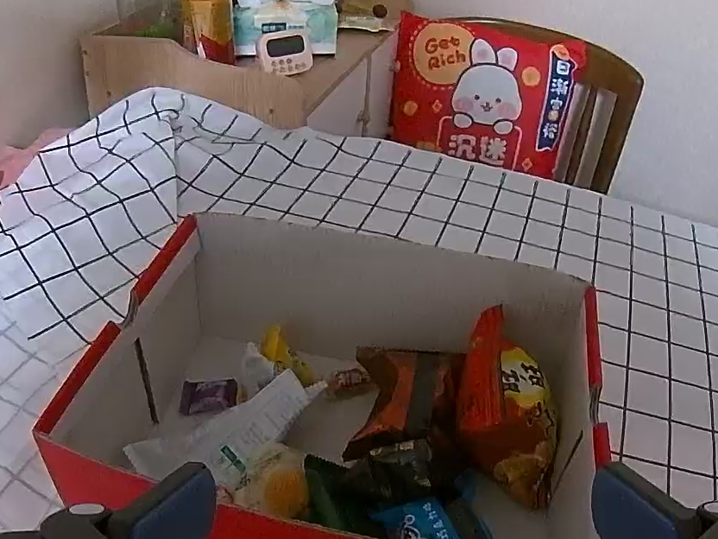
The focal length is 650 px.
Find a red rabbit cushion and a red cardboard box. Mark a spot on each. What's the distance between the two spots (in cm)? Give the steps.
Red rabbit cushion: at (476, 92), depth ~ 113.1 cm
Red cardboard box: at (231, 275), depth ~ 45.0 cm
Difference across the image ~ 45.7 cm
Depth difference = 113.1 - 45.0 = 68.1 cm
Straight-line distance = sqrt(difference across the image**2 + depth difference**2) = sqrt(45.7**2 + 68.1**2) = 82.0 cm
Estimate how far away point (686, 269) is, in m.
0.630
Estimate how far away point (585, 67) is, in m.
1.156
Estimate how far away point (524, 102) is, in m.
1.137
